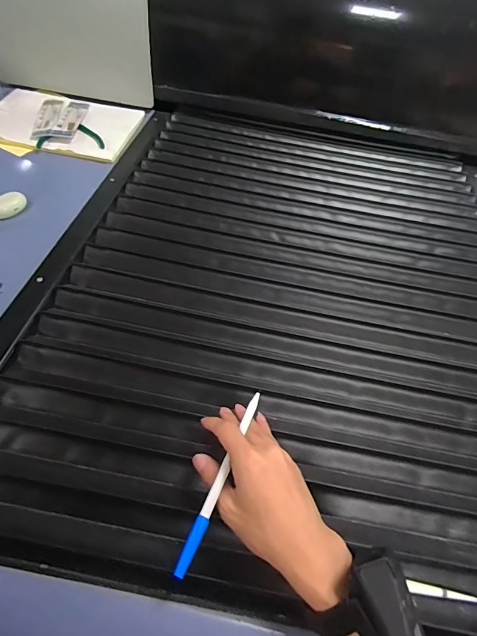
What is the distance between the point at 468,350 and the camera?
561 mm

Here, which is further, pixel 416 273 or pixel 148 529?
pixel 416 273

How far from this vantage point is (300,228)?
734 mm

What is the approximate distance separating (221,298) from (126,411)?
0.734 ft

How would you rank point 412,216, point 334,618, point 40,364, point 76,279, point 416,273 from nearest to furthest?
point 334,618
point 40,364
point 76,279
point 416,273
point 412,216

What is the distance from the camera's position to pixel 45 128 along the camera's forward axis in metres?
0.78

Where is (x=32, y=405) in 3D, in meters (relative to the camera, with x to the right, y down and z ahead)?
(-0.236, 0.100, 0.439)

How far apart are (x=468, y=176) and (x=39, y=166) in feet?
2.99

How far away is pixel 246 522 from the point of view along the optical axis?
317 mm

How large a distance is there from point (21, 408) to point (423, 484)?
0.46 metres

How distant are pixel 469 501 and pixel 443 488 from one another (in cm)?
2.9

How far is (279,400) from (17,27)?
40.90 inches

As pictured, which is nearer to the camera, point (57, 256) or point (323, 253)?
point (57, 256)

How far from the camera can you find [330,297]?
2.008 feet

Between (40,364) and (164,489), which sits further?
(40,364)

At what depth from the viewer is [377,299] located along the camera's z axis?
62.4cm

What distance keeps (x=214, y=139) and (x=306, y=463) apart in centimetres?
76.3

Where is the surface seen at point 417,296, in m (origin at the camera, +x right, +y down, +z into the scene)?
(0.293, -0.035, 0.630)

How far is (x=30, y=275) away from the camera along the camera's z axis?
0.55 m

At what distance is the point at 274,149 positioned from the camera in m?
0.92

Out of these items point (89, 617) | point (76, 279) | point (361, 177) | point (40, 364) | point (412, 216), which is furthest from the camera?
point (361, 177)

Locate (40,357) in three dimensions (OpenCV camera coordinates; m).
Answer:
(-0.242, 0.049, 0.469)

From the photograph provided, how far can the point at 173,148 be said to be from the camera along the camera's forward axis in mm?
851
